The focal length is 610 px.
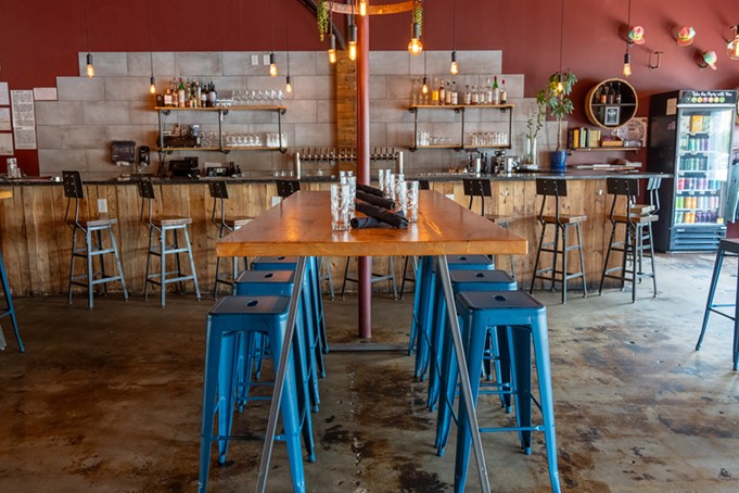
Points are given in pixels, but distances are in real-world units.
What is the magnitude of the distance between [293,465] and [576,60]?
720 cm

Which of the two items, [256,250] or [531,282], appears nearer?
[256,250]

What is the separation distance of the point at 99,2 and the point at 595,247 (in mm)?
6536

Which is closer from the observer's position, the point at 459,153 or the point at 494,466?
the point at 494,466

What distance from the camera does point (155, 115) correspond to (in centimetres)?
773

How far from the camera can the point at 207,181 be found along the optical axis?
18.2ft

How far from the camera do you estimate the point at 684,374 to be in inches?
146

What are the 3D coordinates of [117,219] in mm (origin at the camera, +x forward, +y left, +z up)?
(5655, 2337, 247)

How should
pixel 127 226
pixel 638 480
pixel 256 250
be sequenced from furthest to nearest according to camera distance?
pixel 127 226
pixel 638 480
pixel 256 250

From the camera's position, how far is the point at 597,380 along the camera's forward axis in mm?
3610

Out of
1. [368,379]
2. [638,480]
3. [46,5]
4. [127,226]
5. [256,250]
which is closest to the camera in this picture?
[256,250]

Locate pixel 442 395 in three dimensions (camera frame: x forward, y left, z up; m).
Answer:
(2.63, -0.31, -0.64)

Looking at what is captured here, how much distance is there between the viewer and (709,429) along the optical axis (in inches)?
117

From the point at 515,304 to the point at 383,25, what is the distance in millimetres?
6179

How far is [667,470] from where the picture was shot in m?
2.60

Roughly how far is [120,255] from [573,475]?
461 cm

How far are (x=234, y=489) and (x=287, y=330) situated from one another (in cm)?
78

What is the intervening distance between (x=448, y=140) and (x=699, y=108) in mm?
3068

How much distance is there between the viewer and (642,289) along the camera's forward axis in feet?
19.3

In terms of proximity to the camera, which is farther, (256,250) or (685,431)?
(685,431)

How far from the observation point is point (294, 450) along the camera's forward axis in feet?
7.40

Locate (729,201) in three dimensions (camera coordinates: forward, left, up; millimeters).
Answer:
(7937, -4639, 581)

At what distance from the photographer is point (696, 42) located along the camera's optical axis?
8.00m
